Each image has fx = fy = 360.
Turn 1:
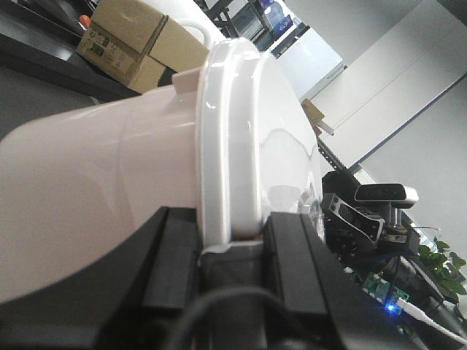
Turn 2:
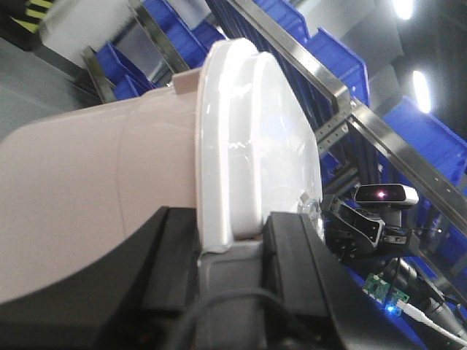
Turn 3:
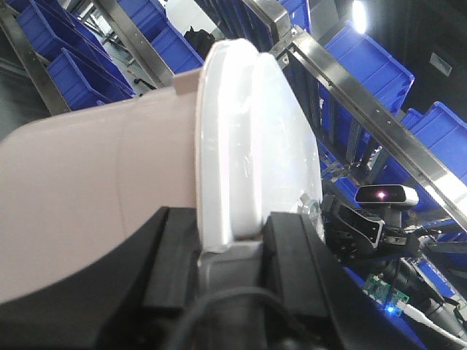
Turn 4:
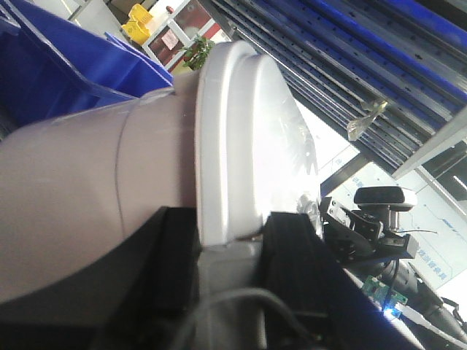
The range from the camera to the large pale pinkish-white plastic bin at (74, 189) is 13 cm.
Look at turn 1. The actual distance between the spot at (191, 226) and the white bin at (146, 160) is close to 4 cm.
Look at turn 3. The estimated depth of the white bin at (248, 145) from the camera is 11 cm.
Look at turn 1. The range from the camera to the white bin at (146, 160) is 13 cm.
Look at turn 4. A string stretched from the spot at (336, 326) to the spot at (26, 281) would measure 13 cm.
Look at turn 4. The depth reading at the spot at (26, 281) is 14 cm.
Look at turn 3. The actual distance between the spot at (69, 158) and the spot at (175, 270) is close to 10 cm.
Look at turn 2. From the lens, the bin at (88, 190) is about 16 cm away.
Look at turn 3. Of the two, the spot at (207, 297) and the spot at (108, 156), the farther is the spot at (108, 156).
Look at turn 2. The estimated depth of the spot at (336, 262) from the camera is 9 cm.
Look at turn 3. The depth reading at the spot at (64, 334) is 5 cm.
